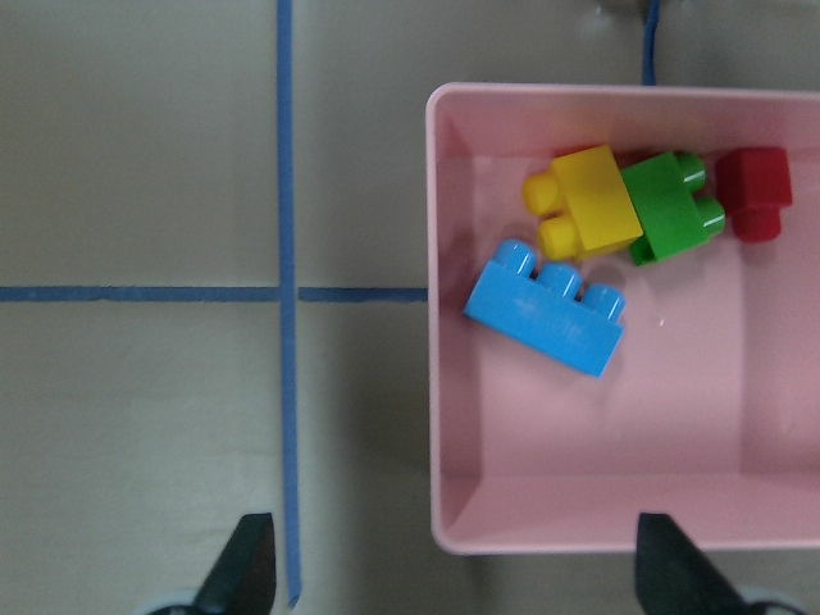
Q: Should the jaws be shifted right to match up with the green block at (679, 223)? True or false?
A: True.
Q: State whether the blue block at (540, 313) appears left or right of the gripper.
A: right
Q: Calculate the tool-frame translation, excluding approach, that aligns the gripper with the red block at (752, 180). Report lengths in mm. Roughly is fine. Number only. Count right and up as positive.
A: 197, 115
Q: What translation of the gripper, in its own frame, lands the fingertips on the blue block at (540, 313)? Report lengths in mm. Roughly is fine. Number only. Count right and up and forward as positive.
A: 65, 34, 205
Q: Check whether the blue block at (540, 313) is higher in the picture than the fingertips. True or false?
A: True.
